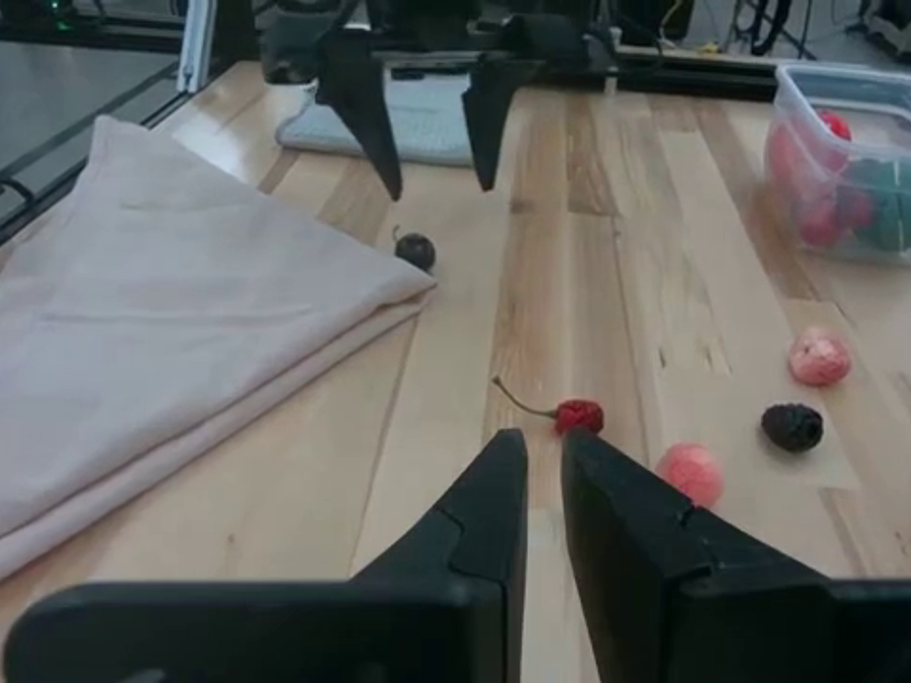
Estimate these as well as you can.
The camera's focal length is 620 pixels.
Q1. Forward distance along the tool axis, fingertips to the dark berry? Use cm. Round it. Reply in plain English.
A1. In the pointing direction, the distance still to close between the jaws and the dark berry is 16 cm.

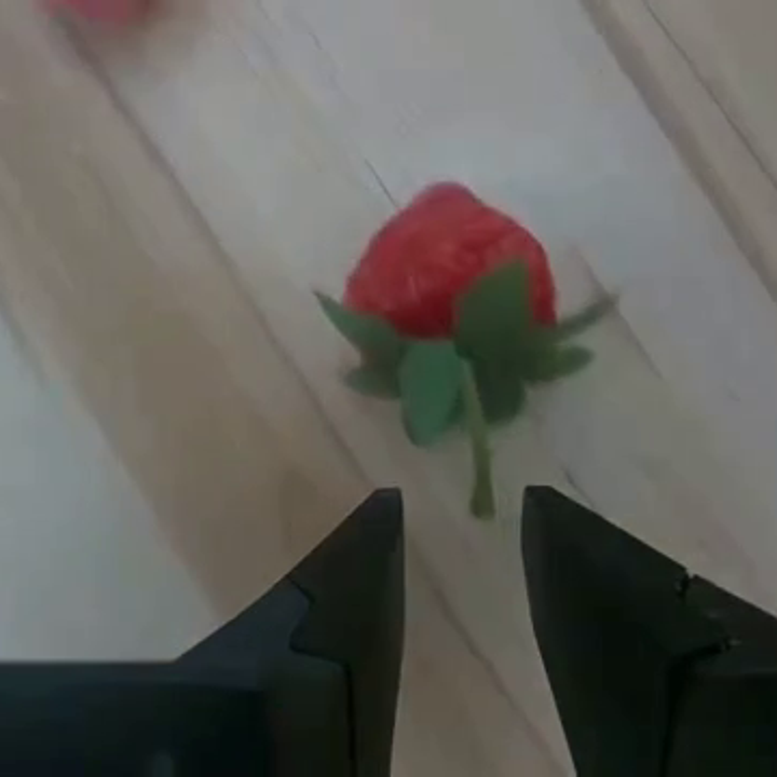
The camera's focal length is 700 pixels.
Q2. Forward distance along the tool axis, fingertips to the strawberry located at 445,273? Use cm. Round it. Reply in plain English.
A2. In the pointing direction, the distance still to close between the jaws and the strawberry located at 445,273 is 1 cm.

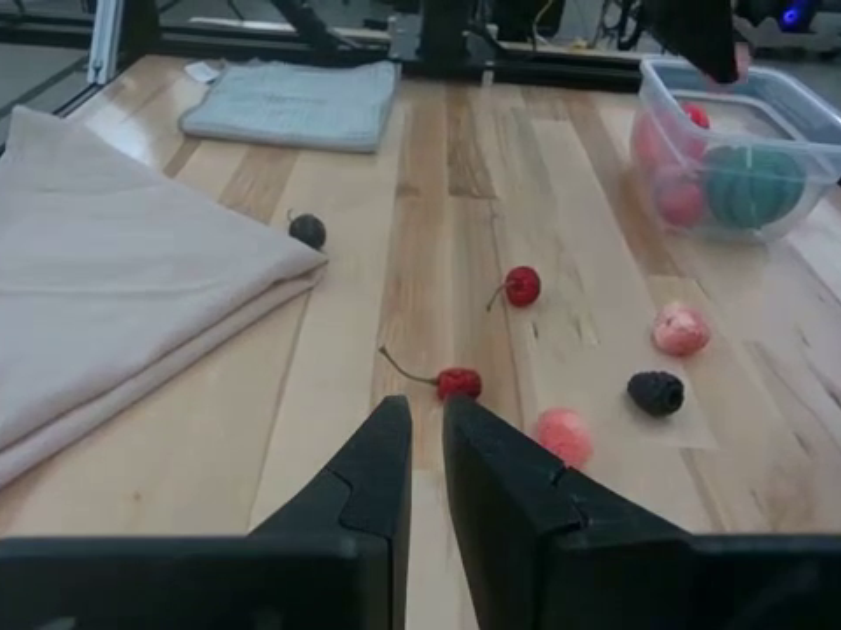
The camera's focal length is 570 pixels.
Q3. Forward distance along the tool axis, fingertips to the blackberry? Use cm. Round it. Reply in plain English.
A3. In the pointing direction, the distance still to close between the jaws and the blackberry is 16 cm.

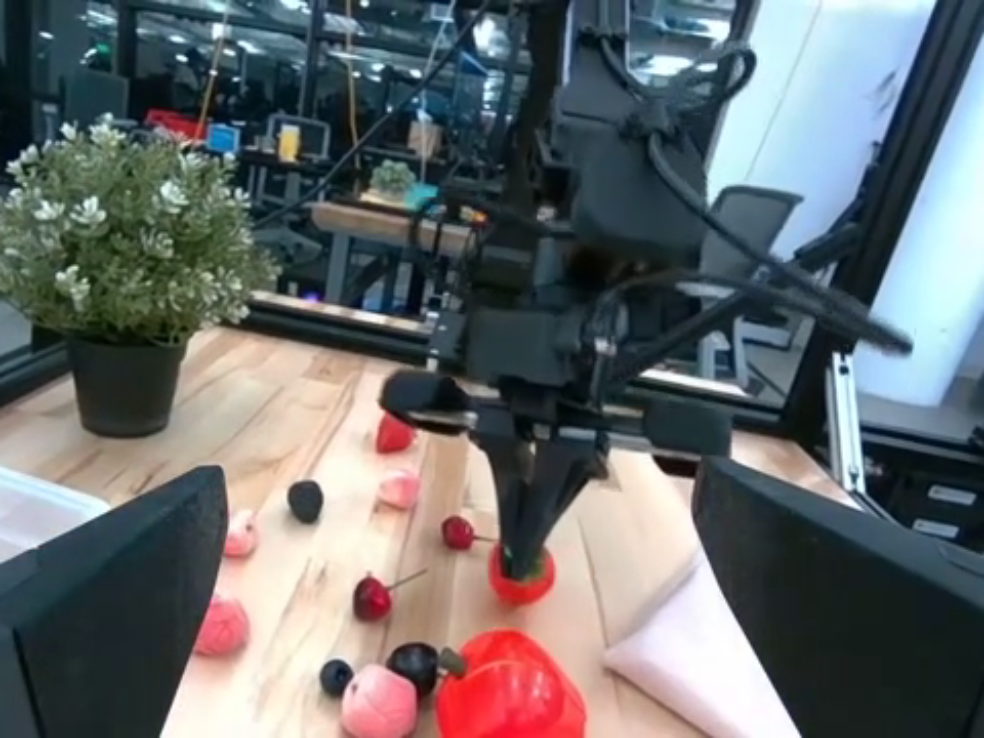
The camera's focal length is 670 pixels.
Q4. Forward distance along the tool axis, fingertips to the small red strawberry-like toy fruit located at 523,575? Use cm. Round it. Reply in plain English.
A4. In the pointing direction, the distance still to close between the jaws and the small red strawberry-like toy fruit located at 523,575 is 21 cm.

